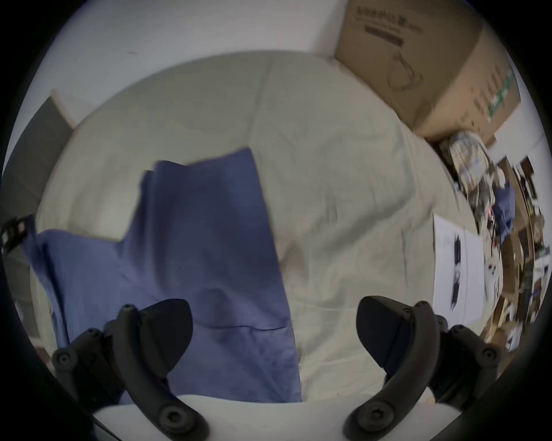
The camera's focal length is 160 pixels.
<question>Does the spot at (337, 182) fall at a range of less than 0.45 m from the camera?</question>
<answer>yes</answer>
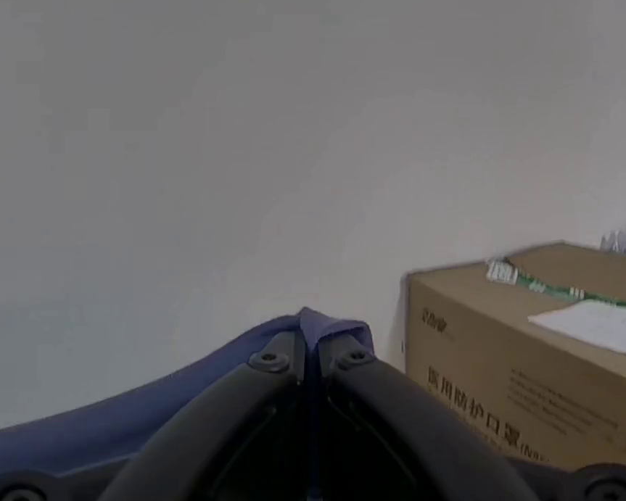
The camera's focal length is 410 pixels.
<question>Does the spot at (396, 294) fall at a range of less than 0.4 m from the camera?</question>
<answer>no</answer>
